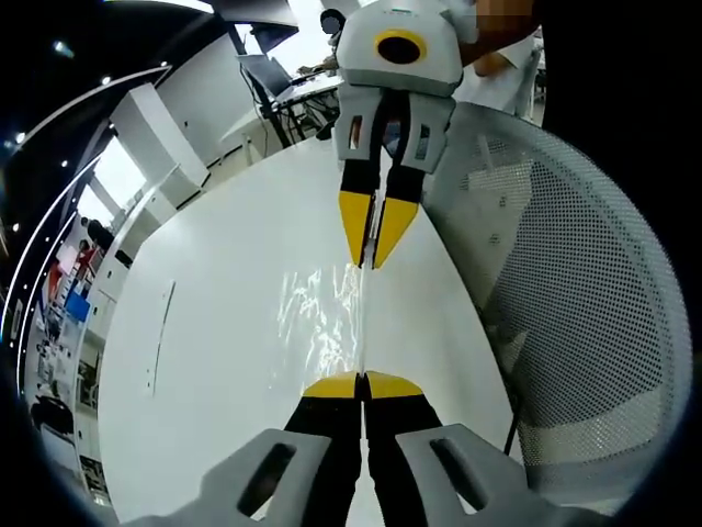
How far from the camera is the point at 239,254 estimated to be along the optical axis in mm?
413

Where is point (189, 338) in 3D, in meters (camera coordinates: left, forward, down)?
(0.306, 0.327, 0.136)

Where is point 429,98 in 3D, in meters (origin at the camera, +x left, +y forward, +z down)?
(-0.051, 0.128, -0.117)

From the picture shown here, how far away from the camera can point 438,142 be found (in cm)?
13.7

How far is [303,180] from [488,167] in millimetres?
402

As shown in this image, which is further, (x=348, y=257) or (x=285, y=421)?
(x=348, y=257)

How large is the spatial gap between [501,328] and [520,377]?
0.060 metres

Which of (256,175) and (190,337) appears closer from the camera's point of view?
(190,337)

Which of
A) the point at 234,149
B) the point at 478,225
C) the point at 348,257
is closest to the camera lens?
the point at 478,225

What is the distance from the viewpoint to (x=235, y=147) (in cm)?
372.6

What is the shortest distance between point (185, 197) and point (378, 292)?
164.05 inches

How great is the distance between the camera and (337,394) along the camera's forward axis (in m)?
0.084

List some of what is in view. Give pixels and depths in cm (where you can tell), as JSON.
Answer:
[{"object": "white mesh chair", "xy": [570, 284]}, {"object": "clear plastic zip bag", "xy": [321, 316]}, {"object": "white table", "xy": [208, 362], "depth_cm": 28.5}]

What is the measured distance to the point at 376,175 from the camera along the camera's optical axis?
0.494 feet

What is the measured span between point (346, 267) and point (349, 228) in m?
0.161

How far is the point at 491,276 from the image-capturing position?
0.770 feet

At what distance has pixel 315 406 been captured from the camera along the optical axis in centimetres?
7.5

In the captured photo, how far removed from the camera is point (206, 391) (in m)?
0.256
